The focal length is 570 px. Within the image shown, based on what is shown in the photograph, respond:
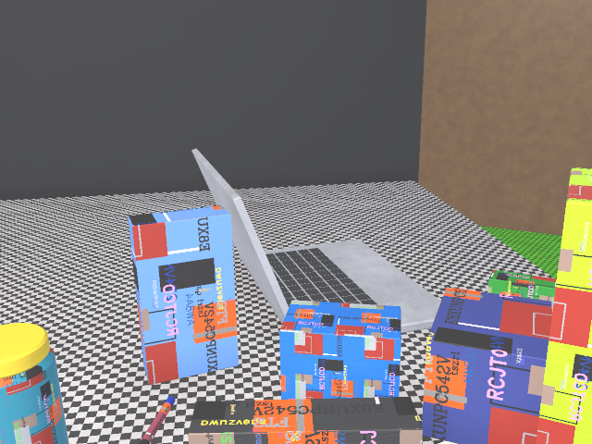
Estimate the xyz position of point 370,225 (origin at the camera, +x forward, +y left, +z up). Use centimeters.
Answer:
(109.5, -14.1, -0.6)

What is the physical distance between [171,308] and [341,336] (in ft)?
0.578

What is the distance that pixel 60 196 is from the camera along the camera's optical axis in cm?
133.8

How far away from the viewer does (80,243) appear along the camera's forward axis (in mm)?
1018

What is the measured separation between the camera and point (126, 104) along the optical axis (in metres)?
1.297

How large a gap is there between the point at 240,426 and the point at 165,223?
0.664ft

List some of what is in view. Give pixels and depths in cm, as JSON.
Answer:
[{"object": "laptop", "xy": [320, 267], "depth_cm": 85.7}, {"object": "jar", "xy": [10, 387], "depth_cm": 41.3}, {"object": "box", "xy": [185, 291], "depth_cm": 57.5}]

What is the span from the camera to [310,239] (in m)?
1.023

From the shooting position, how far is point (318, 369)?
1.744 ft

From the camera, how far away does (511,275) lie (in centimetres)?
63.3

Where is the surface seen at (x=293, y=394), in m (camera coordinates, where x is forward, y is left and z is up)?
(0.544, 0.002, -0.163)

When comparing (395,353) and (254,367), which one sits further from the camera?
(254,367)

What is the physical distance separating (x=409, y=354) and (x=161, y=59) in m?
0.921

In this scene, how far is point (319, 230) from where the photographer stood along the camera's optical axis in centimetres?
106.7

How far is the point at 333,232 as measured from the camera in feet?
3.464

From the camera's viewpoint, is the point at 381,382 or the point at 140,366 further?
the point at 140,366

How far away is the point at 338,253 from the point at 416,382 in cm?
35.0

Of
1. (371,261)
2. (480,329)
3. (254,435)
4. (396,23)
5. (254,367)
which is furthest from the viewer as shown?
(396,23)
